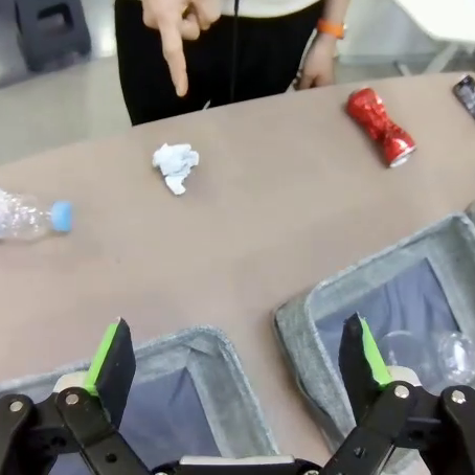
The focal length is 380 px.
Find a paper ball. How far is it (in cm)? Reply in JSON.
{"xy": [176, 165], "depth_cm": 43.7}
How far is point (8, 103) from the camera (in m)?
1.511
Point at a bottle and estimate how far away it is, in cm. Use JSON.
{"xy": [2, 213], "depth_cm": 36.6}
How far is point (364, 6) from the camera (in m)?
1.669
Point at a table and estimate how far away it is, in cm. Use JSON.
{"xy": [242, 225], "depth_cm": 45.5}
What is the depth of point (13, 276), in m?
0.387
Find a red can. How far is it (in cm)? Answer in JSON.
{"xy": [380, 127], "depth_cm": 51.4}
